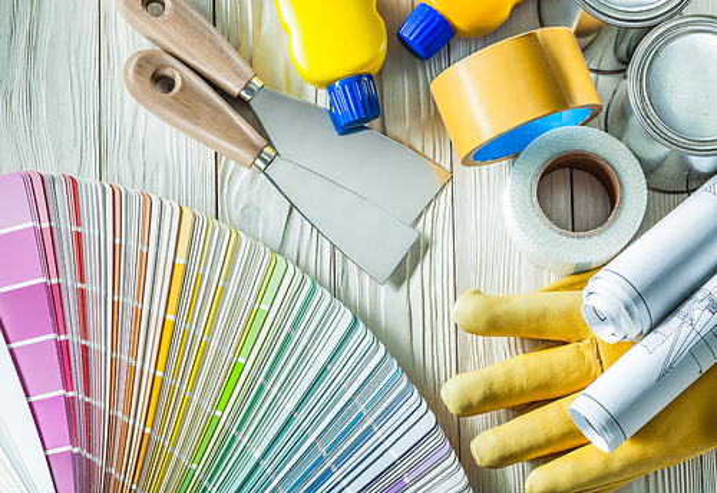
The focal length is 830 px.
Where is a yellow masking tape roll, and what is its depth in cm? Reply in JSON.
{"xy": [515, 93], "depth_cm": 48.0}
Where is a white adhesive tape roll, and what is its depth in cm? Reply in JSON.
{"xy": [598, 166], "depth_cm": 51.4}
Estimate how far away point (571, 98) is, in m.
0.485
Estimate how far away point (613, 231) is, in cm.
49.4
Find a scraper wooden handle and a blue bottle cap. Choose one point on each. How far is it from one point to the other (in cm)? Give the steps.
Scraper wooden handle: at (191, 105), depth ≈ 52.4 cm
Blue bottle cap: at (353, 102), depth ≈ 52.0 cm
Gap across the image ≈ 10.2 cm
Depth gap = 52.4 - 52.0 = 0.4 cm
Total distance = √(gap across the image² + depth gap²) = √(10.2² + 0.4²) = 10.2 cm
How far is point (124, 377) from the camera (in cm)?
49.3
